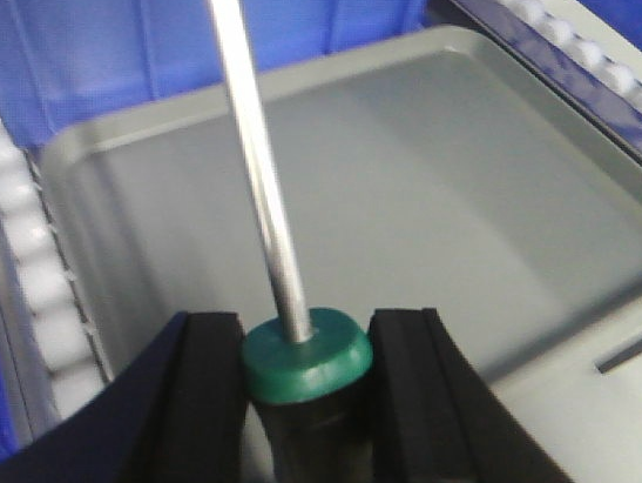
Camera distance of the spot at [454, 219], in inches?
around 14.2 in
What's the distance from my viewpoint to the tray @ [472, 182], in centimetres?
around 38.1 cm
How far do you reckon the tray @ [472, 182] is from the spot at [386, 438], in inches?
around 12.3 in
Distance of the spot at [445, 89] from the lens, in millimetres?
around 434 mm
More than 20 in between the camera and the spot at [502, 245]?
nope
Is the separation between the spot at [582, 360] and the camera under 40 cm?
yep
